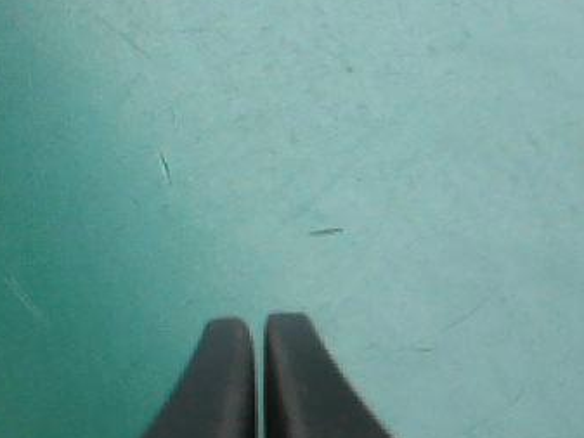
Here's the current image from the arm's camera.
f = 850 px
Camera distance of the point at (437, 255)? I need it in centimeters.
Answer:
24.4 centimeters
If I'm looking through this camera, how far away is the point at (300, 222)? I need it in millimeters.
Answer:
249 millimeters
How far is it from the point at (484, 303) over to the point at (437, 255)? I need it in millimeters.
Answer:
18 millimeters
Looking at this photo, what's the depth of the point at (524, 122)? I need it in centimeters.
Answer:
25.5 centimeters
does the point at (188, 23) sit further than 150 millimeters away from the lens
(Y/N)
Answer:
Y
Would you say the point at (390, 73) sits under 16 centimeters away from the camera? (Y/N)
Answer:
N
